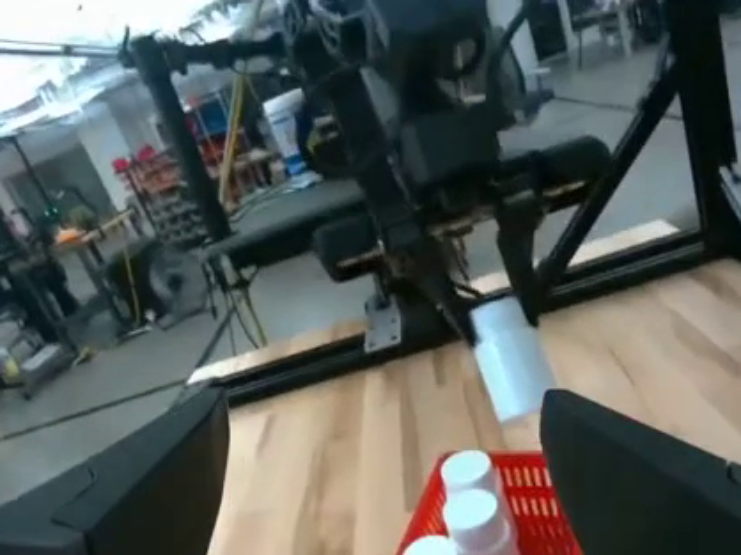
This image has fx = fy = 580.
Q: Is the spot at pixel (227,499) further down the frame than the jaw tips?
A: Yes.
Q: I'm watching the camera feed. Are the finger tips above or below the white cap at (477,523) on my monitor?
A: The finger tips appear above the white cap at (477,523) in the 2D image.
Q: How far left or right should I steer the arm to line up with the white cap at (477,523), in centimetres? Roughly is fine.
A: For the white cap at (477,523): 8 centimetres to the right.
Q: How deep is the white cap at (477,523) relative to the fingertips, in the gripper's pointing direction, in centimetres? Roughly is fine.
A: It's 19 centimetres.
